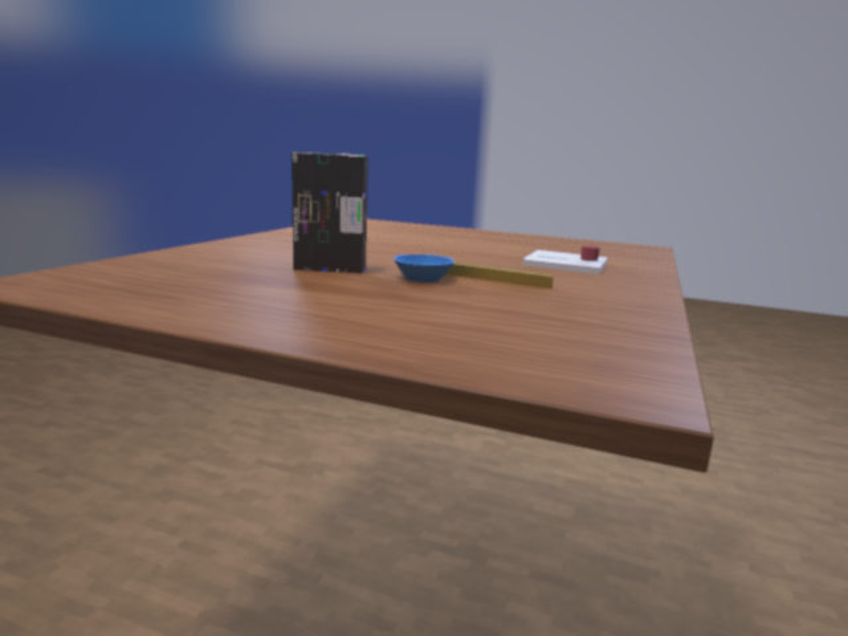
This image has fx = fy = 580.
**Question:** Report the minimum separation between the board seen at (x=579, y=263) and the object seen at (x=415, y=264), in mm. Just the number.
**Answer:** 181

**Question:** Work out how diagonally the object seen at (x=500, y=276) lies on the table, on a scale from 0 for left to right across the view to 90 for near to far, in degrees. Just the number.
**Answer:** 25

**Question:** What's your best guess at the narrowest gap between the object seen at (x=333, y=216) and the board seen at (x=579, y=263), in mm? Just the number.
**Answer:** 272

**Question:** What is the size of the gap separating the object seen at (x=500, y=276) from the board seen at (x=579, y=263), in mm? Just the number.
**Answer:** 146

